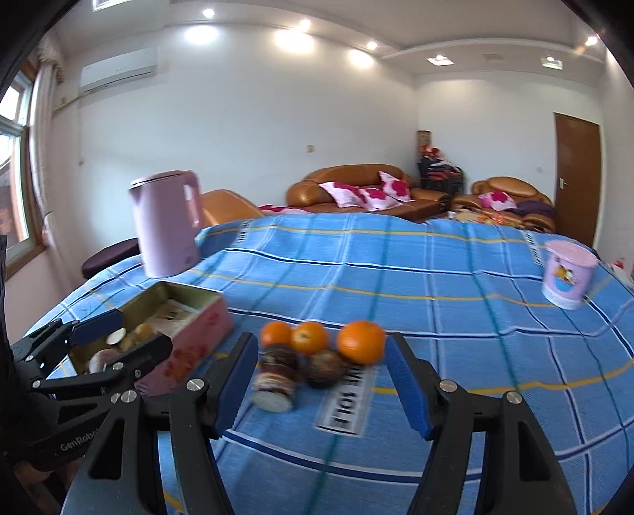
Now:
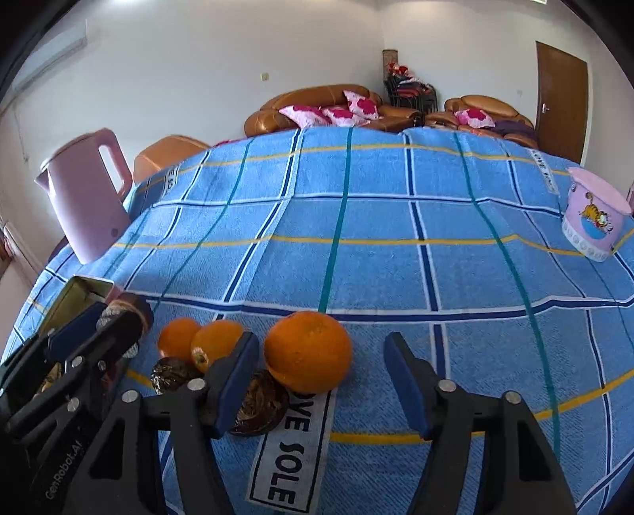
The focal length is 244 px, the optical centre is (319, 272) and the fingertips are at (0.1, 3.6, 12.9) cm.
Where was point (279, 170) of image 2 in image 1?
[335, 243]
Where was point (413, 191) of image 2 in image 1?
[430, 267]
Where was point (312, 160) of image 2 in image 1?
[360, 239]
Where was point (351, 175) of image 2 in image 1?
[388, 253]
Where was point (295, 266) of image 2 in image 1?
[349, 305]
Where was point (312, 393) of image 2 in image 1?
[364, 362]
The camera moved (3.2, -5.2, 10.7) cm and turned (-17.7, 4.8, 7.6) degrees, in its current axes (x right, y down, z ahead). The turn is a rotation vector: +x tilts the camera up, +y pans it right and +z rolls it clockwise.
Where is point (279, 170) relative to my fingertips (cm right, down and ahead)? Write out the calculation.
Same point in image 1: (335, 243)
Lens distortion: too large to triangulate
Depth by eye ≈ 30.3 cm
Right of the camera ≈ -5.4 cm
Down from the camera ≈ -13.6 cm
From the fingertips = (right, down, depth) - fingertips = (-5.4, -13.6, 30.3) - (0.1, 3.6, 12.9) = (-5.5, -17.2, 17.4) cm
Is that point where the fingertips would close? no
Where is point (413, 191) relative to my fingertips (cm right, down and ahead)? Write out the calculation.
Same point in image 1: (430, 267)
Lens distortion: too large to triangulate
Depth by eye ≈ 25.6 cm
Right of the camera ≈ 10.9 cm
Down from the camera ≈ -9.4 cm
From the fingertips = (right, down, depth) - fingertips = (10.9, -9.4, 25.6) - (0.1, 3.6, 12.9) = (10.8, -13.0, 12.7) cm
Is that point where the fingertips would close? no
